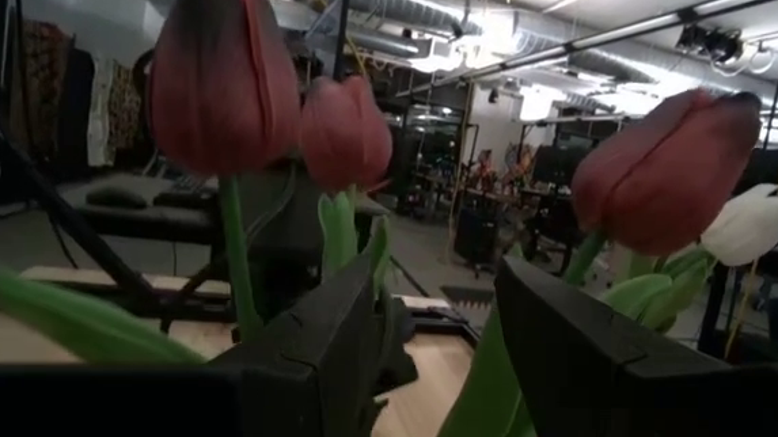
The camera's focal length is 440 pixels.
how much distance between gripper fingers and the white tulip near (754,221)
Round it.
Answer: 0.22 m.
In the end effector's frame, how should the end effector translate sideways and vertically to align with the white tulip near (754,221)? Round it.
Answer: 0.18 m right; 0.04 m down.
